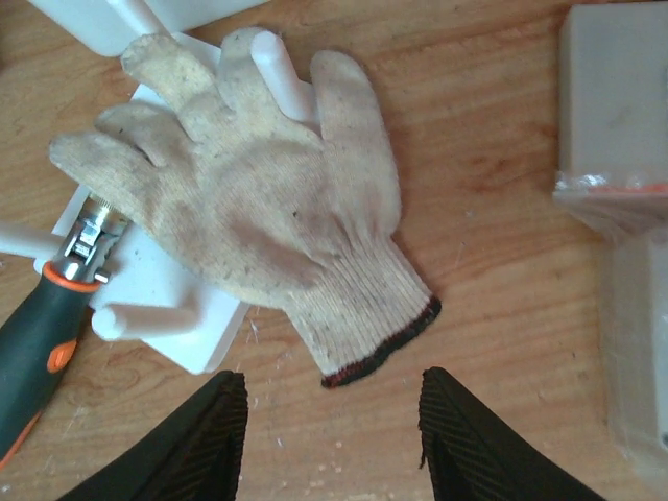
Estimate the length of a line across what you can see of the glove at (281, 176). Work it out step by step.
True size ≈ 19.6 cm
Edges: (126, 49), (439, 306)
Size in the image = sqrt((439 - 126)^2 + (306 - 49)^2) = 405 px
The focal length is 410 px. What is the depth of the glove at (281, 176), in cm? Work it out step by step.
Depth = focal length * true size / size in the image = 410 * 19.6 / 405 = 19.8 cm
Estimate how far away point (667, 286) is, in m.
0.152
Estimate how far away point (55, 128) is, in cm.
25.8
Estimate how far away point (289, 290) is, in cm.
19.3
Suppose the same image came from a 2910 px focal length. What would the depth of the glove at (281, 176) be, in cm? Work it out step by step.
Depth = focal length * true size / size in the image = 2910 * 19.6 / 405 = 140.8 cm
